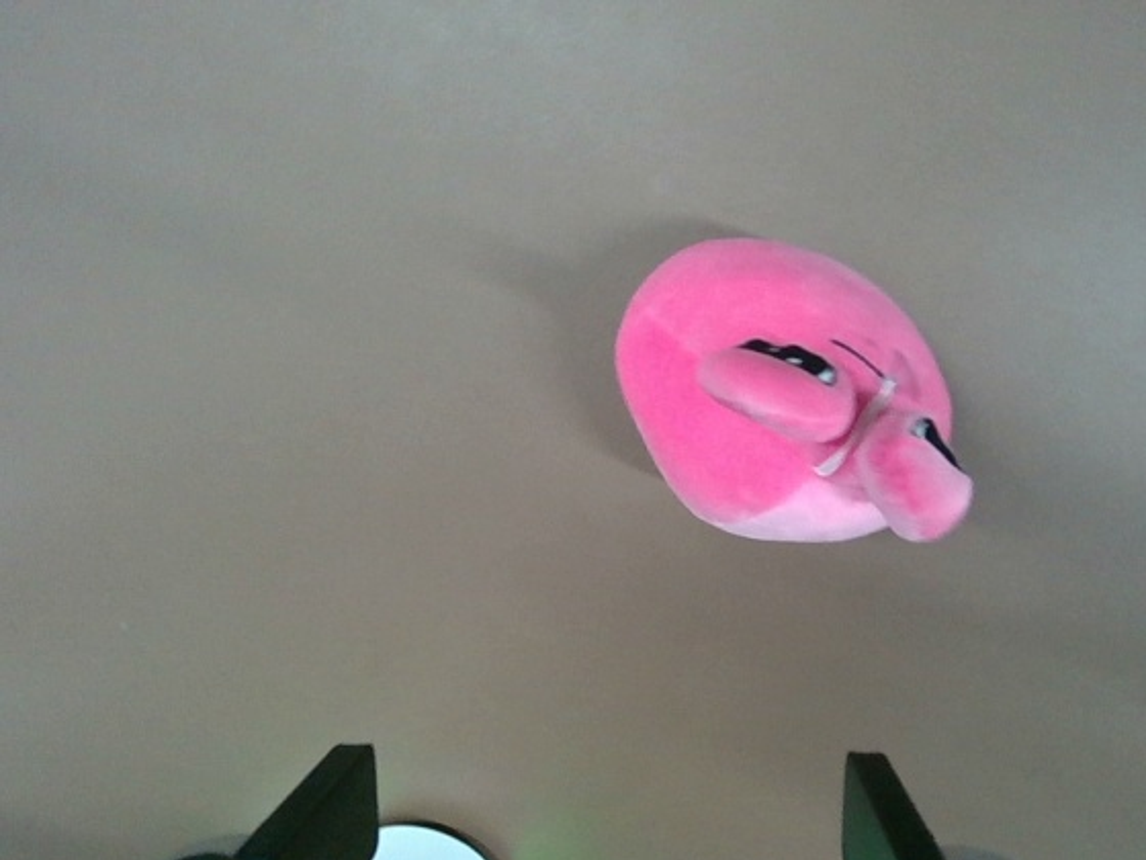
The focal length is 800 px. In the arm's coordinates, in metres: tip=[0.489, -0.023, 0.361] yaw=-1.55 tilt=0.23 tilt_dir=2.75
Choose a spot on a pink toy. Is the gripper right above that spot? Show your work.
Pink toy: pixel (788, 400)
Where the gripper would land: (682, 490)
Error right in the image ≈ 0.044 m
Error up in the image ≈ 0.056 m
Image right, in the arm's axes = (cos(yaw), sin(yaw)) = (cos(-1.55), sin(-1.55)) = (0.021, -1.000)
Image up, in the arm's axes = (-sin(yaw), cos(yaw)) = (1.000, 0.021)
Move = error right * image right + error up * image up = 0.044 * (0.021, -1.000) + 0.056 * (1.000, 0.021) = (0.057, -0.043) m
New position = tip + move = (0.489, -0.023) + (0.057, -0.043) = (0.546, -0.066) m
Distance to move = sqrt(0.057^2 + (-0.043)^2) = 0.071 m
Lined up (within 0.02 m)? 0.071 >= 0.02, so no
